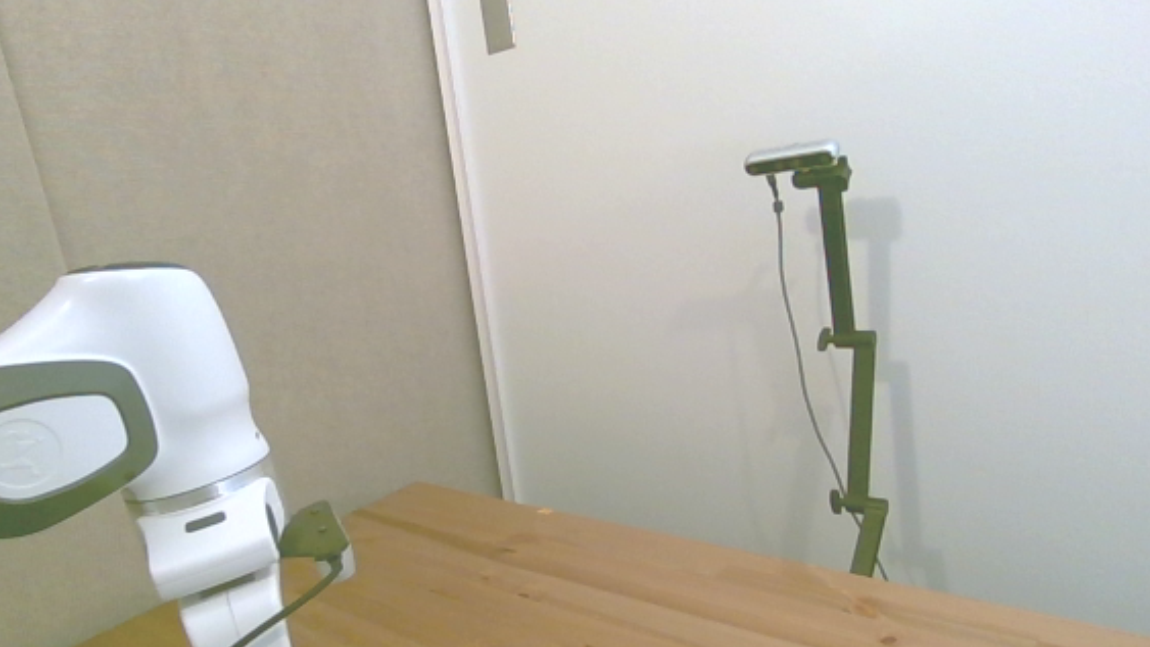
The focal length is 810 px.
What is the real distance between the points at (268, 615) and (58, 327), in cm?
18.6
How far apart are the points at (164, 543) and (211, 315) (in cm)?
13.1
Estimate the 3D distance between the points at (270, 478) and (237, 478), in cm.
2.5
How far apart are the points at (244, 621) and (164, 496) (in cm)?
9.0
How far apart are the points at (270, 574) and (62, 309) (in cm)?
17.9
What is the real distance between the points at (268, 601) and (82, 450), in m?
0.121
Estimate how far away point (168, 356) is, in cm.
44.5
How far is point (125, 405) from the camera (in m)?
0.421
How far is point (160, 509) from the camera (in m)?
0.458
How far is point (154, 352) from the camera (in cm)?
44.2
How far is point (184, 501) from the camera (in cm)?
45.7
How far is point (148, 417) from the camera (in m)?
0.433
